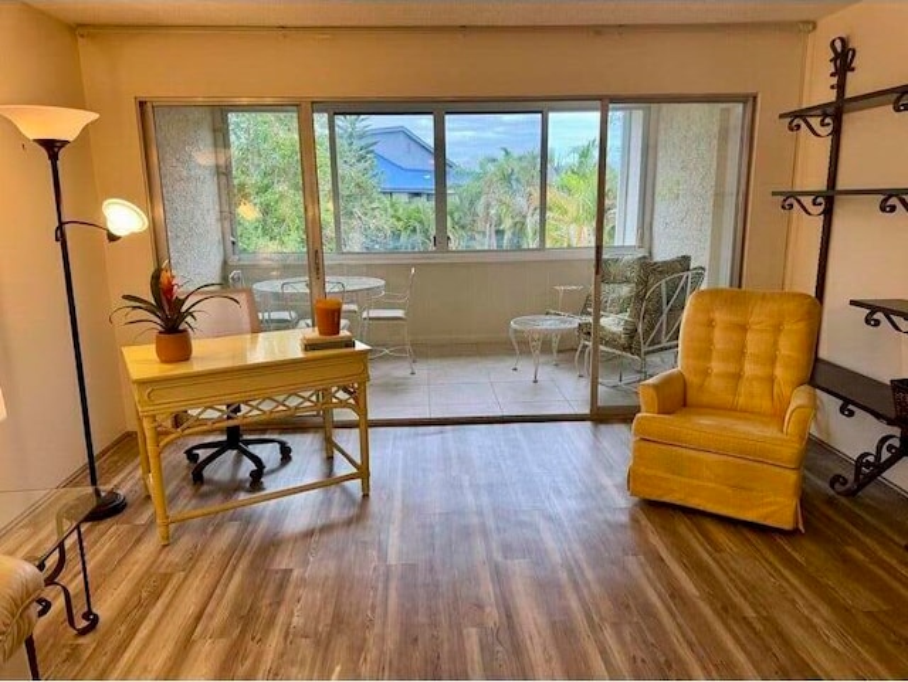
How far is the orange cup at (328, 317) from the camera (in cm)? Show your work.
Edge pixels: (328, 297), (328, 336)
Physical span: about 18.8 cm
Span in pixels = 336 - 297 = 39 px
Focal length: about 600 px
Distance = focal length * physical span / span in pixels = 600 * 18.8 / 39 = 289.2 cm
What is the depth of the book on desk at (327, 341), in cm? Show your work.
Edge pixels: (300, 341), (353, 337)
Physical span: about 24.8 cm
Span in pixels = sqrt((353 - 300)^2 + (341 - 337)^2) = 53 px
Distance = focal length * physical span / span in pixels = 600 * 24.8 / 53 = 280.8 cm
